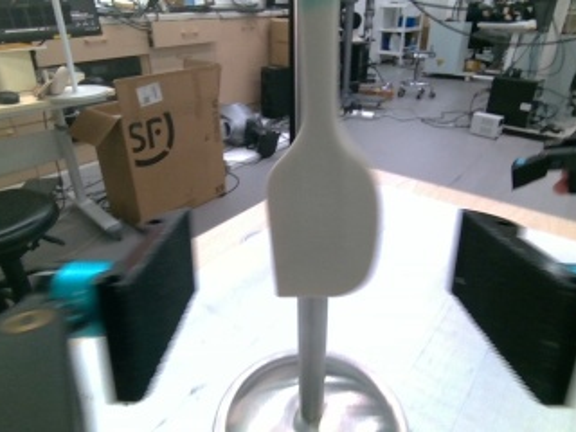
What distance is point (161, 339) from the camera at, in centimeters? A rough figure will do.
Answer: 8
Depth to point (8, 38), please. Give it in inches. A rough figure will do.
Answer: 56
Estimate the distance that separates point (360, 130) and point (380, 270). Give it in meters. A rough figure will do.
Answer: 2.68
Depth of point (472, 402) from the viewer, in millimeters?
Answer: 322
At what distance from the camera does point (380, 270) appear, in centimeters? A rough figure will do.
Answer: 48
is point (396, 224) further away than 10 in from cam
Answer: yes
